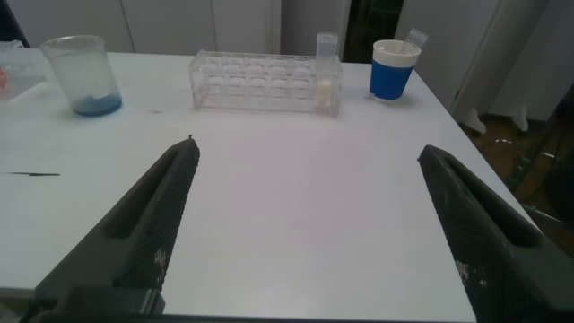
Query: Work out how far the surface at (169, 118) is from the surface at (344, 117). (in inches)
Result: approx 11.1 inches
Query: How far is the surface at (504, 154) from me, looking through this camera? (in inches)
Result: Somewhere near 62.9 inches.
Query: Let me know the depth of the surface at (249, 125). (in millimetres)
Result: The surface at (249, 125) sits about 451 millimetres away.
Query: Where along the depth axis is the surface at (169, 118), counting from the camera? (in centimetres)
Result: 46.0 centimetres, roughly.
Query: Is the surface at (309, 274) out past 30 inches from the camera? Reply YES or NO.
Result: NO
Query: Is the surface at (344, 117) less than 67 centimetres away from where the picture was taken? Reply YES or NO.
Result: YES
